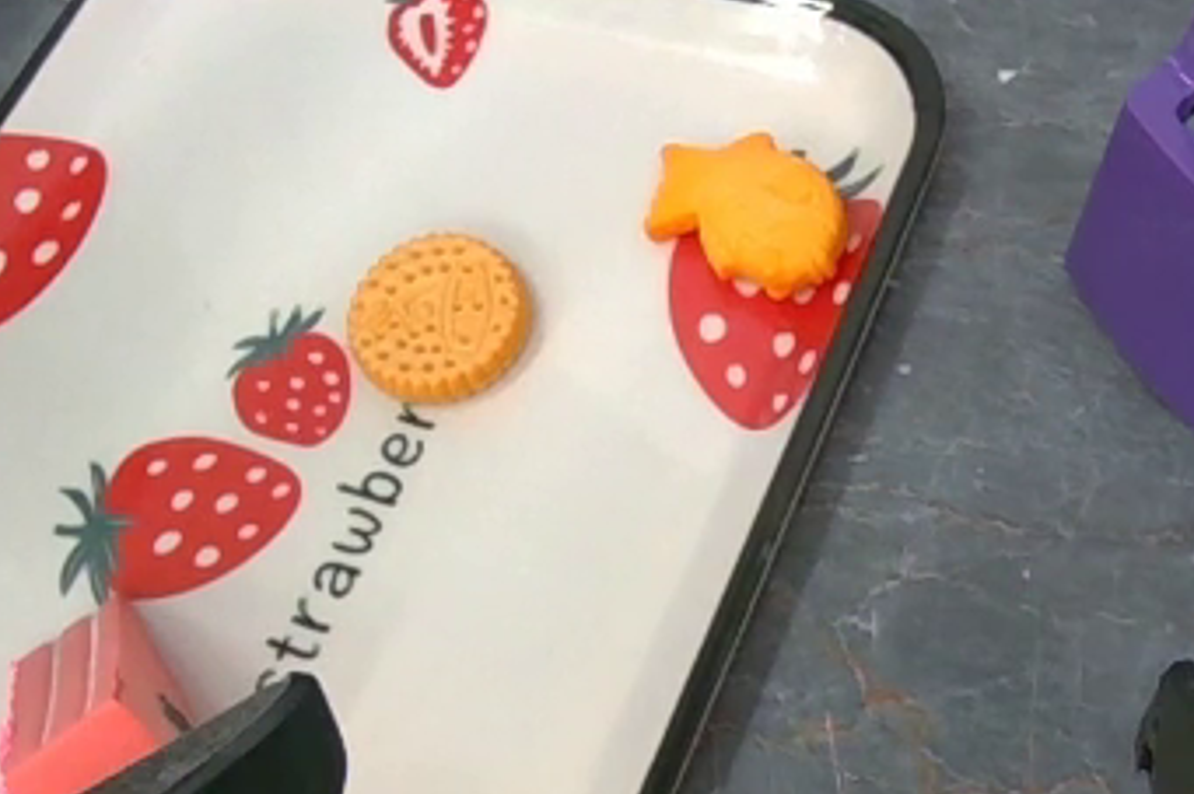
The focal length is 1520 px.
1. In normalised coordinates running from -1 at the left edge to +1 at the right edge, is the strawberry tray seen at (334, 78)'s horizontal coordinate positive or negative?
negative
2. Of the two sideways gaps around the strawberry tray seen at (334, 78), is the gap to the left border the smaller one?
yes
